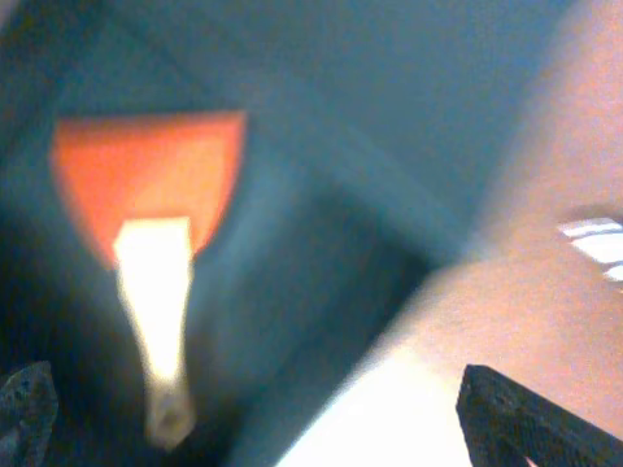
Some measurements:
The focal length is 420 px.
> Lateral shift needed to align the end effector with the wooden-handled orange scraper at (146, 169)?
Left: 2.4 in.
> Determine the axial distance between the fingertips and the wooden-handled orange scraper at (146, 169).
6.1 in.
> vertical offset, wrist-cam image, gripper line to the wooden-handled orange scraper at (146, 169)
Up: 0.2 in.
